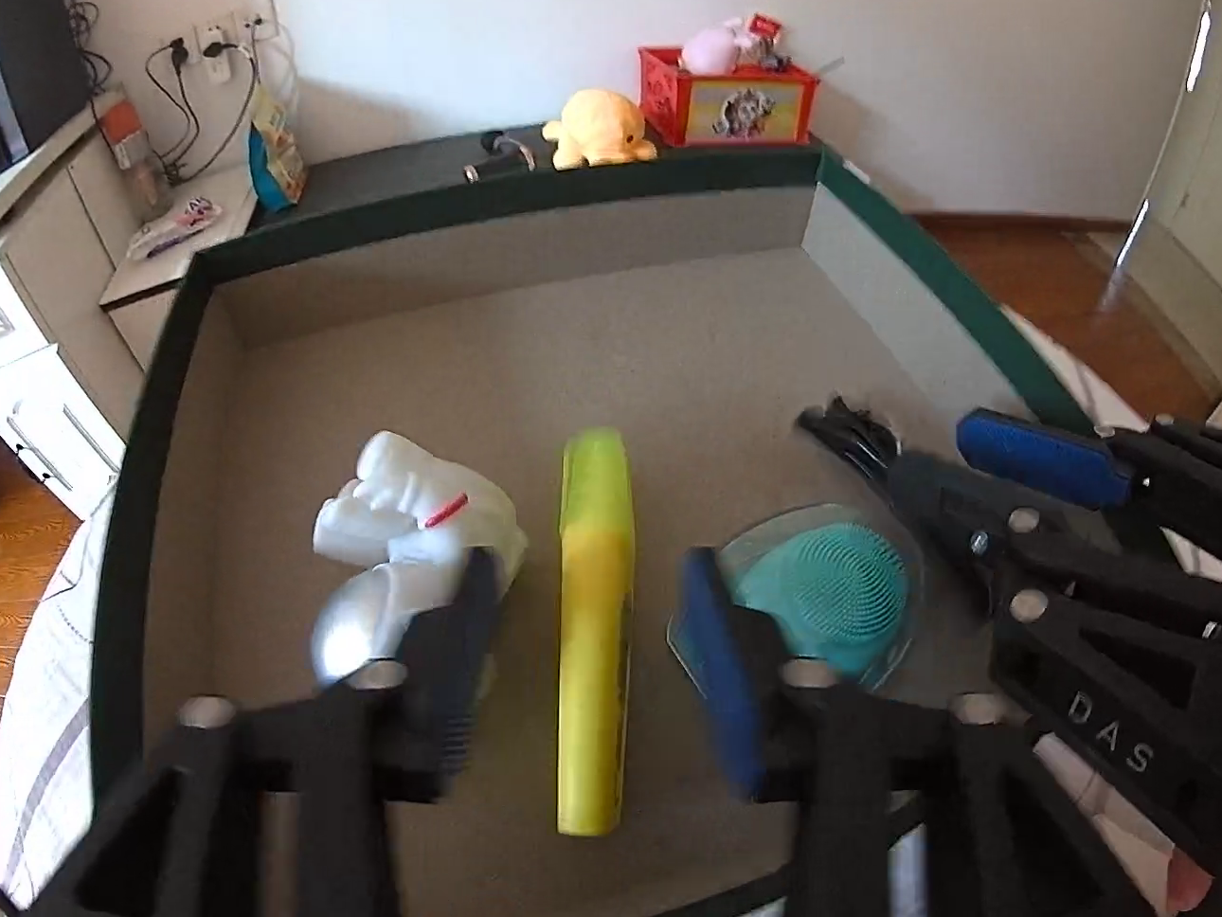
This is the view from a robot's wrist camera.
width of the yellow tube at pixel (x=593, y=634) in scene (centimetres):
1.7
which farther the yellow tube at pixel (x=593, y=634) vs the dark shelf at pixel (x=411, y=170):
dark shelf
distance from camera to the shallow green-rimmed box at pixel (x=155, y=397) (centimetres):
14.7
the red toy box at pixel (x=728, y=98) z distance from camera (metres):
0.990
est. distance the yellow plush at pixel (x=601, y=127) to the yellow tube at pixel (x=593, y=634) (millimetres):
943
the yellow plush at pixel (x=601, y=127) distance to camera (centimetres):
90.6
